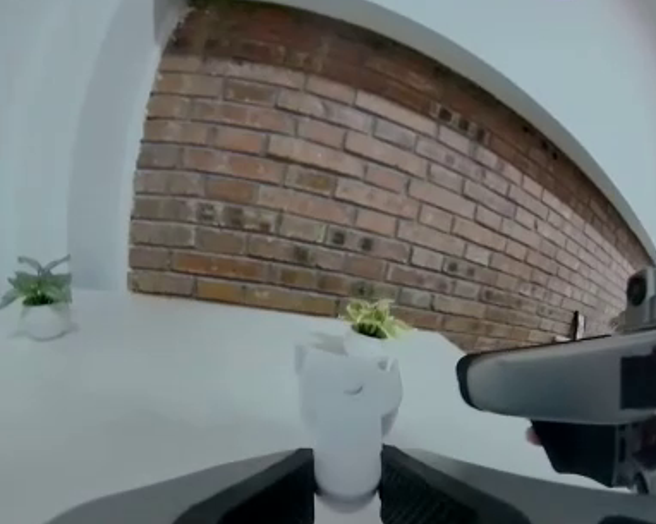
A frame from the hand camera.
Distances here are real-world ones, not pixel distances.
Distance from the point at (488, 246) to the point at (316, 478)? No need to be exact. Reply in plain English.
The estimated distance from the point at (488, 246) to the point at (316, 478) is 872 mm.
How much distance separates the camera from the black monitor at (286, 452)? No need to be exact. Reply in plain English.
This image doesn't seem to have a black monitor in it.
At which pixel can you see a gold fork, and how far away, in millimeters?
I can't find the gold fork in this picture.
